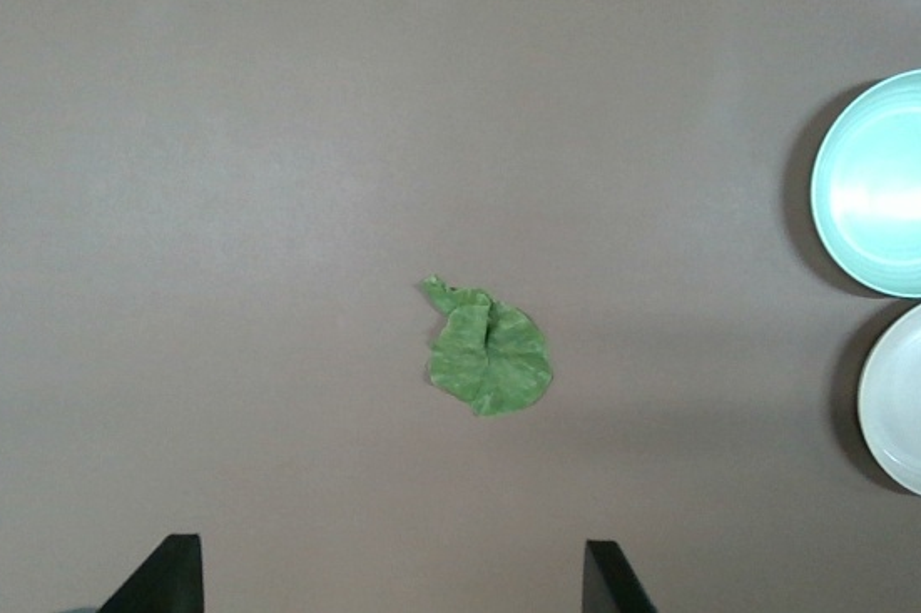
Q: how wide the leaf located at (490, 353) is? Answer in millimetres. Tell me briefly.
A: Something like 104 millimeters.
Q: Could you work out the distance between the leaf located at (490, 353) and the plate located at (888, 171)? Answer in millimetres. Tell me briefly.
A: About 397 millimeters, straight-line.
